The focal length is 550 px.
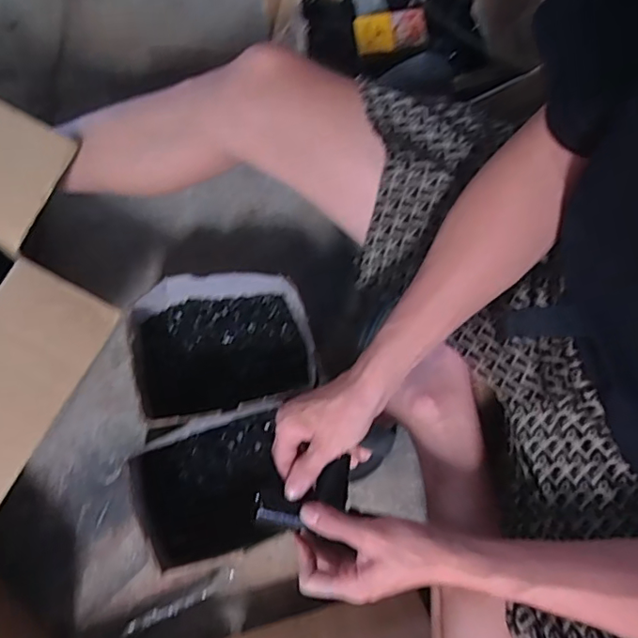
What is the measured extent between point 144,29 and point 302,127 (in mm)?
477

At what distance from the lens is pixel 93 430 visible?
2.226ft

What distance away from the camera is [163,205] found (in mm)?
756

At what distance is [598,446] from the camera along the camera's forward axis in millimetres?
466

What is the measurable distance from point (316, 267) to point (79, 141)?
1.056 ft

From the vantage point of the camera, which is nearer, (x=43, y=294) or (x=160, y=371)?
(x=43, y=294)

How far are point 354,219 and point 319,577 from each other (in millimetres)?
341

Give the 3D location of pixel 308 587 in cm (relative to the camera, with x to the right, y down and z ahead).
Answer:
(-1.0, 23.1, 46.9)

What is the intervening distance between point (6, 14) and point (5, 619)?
842mm

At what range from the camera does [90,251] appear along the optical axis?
2.462 feet

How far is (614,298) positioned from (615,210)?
0.213 feet

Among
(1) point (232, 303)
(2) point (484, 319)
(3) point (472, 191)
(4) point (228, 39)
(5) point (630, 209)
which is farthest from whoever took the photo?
(4) point (228, 39)

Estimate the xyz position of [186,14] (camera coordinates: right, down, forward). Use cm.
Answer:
(-21.4, -48.7, 88.3)

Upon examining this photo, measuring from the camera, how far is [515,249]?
45.6 centimetres

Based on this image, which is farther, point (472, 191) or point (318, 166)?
point (318, 166)

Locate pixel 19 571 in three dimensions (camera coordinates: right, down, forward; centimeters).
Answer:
(-34.8, 29.4, 60.8)

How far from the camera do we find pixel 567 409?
47.6 centimetres

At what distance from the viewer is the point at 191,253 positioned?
2.352 ft

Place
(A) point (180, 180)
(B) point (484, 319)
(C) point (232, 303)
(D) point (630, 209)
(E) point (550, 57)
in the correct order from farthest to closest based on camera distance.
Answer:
(C) point (232, 303), (A) point (180, 180), (B) point (484, 319), (E) point (550, 57), (D) point (630, 209)

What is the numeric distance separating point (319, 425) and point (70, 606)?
40.6 cm

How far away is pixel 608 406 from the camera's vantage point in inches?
17.13

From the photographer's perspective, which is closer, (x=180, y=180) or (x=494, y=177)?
(x=494, y=177)

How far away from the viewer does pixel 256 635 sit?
58.7 centimetres
